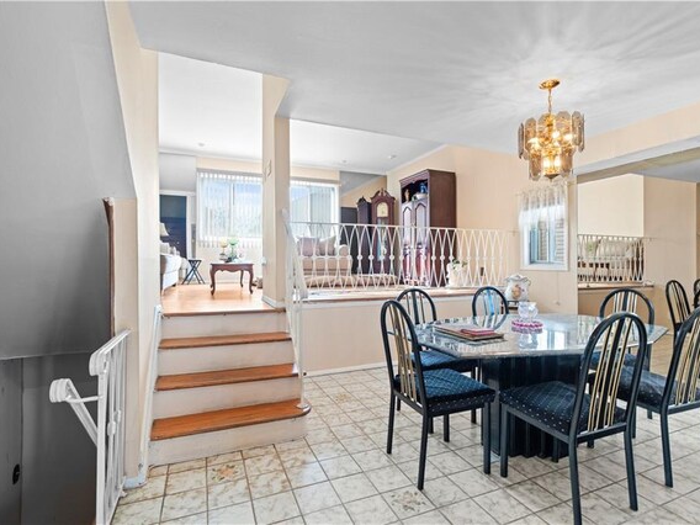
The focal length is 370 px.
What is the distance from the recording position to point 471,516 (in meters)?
1.70

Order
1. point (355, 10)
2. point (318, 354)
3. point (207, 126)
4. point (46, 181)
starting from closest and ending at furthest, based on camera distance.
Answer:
1. point (46, 181)
2. point (355, 10)
3. point (318, 354)
4. point (207, 126)

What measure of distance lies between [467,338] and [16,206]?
2.38m

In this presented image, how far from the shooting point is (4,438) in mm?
2584

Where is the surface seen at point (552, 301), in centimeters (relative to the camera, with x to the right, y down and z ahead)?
(250, 48, 457)

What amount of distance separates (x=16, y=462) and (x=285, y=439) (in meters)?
2.01

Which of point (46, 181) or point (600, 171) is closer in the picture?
point (46, 181)

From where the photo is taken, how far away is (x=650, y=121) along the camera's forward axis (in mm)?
3481

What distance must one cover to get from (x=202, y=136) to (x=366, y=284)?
365 centimetres

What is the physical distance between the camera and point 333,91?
3049 mm

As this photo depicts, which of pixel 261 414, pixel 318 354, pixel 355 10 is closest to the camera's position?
pixel 355 10

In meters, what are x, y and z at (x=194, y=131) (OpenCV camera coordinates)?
(-2.43, -2.05, 5.80)

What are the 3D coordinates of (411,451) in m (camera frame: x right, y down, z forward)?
(0.38, 1.17, 2.30)

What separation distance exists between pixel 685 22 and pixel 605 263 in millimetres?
4963

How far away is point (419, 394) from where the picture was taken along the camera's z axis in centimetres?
201

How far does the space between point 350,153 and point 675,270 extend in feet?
18.5

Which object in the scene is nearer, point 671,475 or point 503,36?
point 671,475

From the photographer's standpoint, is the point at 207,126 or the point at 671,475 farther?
the point at 207,126

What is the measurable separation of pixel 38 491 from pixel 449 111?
4.56 metres

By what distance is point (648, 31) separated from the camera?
7.15ft

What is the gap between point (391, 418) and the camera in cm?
229

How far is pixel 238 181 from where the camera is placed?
7.52 metres

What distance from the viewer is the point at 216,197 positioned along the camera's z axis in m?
7.36
